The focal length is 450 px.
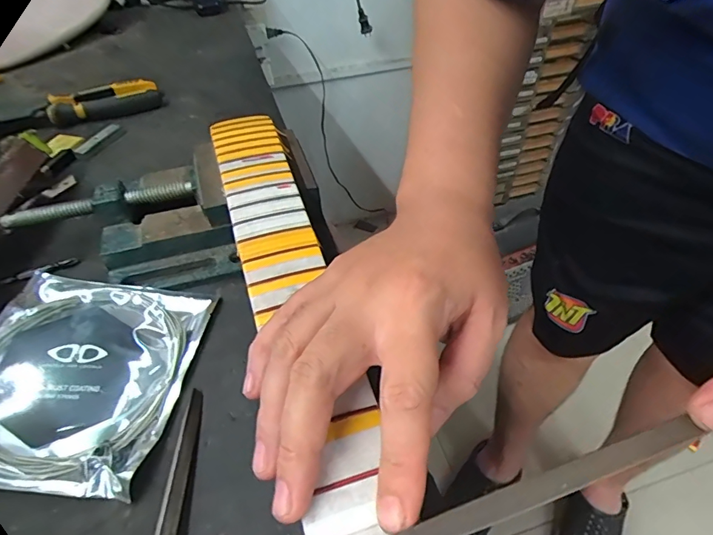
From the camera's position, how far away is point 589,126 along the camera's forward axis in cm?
50.4

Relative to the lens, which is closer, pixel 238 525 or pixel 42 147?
pixel 238 525

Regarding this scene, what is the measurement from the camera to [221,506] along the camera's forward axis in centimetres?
25.4

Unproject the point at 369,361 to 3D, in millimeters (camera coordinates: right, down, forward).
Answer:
(6, 43, 209)

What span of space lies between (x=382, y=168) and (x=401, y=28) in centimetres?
47.1

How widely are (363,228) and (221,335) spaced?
4.160 feet

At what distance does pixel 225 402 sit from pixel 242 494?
6.0 centimetres

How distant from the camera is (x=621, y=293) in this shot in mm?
546

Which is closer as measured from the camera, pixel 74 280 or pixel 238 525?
pixel 238 525

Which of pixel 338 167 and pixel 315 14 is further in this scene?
pixel 338 167

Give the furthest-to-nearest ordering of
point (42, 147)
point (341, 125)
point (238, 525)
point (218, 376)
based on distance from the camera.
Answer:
point (341, 125), point (42, 147), point (218, 376), point (238, 525)

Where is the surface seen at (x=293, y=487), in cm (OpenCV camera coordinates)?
(-2.6, 9.0, 18.5)

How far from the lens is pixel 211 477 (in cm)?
26.6

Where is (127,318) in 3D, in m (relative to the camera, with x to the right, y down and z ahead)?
(-0.168, 0.037, 0.332)

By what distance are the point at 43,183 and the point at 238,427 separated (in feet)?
1.145

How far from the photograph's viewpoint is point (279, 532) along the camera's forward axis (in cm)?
24.3

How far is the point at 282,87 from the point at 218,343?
3.163 ft

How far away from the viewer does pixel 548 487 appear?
18.6 centimetres

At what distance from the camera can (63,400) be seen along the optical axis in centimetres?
29.1

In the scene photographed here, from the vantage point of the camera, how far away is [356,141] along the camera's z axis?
4.638ft

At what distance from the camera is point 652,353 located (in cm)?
73.3

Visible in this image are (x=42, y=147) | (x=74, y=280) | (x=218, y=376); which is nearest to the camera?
(x=218, y=376)

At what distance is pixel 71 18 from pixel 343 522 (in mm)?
804
